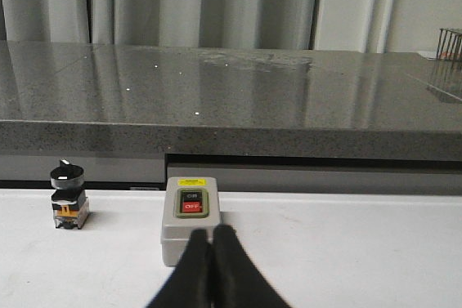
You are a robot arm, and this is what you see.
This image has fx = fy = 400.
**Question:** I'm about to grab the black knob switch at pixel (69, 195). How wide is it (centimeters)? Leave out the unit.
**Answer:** 3.5

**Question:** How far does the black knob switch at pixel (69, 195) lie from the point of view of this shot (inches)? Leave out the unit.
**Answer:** 17.2

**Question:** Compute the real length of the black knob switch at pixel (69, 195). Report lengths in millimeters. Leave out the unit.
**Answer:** 77

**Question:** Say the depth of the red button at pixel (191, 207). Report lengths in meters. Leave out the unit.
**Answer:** 0.406

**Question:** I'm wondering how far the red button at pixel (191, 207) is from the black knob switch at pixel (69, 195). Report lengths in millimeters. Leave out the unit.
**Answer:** 137

